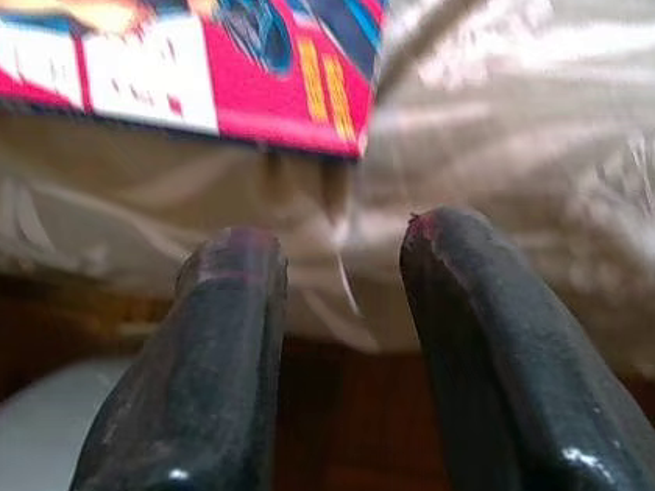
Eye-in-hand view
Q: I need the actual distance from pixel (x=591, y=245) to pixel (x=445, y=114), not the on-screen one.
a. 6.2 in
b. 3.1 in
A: b. 3.1 in
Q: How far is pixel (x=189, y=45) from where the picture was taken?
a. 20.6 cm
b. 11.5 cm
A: a. 20.6 cm
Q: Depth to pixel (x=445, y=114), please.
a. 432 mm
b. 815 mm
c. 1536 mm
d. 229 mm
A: d. 229 mm
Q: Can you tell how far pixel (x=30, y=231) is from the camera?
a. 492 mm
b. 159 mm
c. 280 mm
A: c. 280 mm
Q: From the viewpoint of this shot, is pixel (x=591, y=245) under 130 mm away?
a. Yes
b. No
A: b. No
